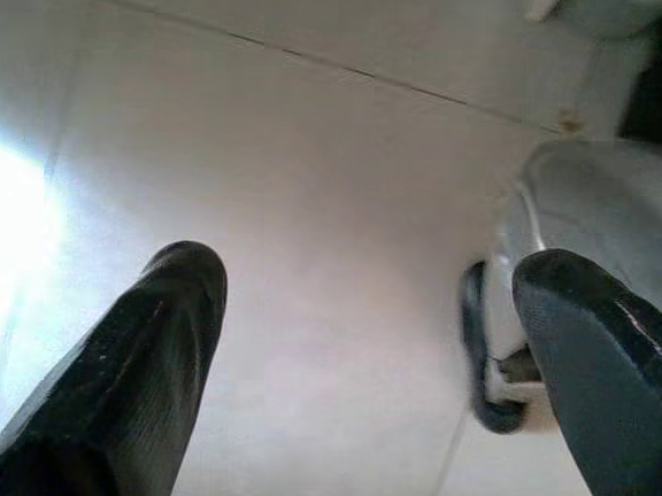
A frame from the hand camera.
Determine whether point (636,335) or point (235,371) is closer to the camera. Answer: Point (636,335).
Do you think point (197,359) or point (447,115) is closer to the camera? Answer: Point (197,359).
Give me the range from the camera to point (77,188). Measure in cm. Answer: Approx. 55.0cm.
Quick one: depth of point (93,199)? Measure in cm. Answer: Approx. 54.9cm.
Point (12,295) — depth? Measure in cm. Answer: Approx. 57.1cm.
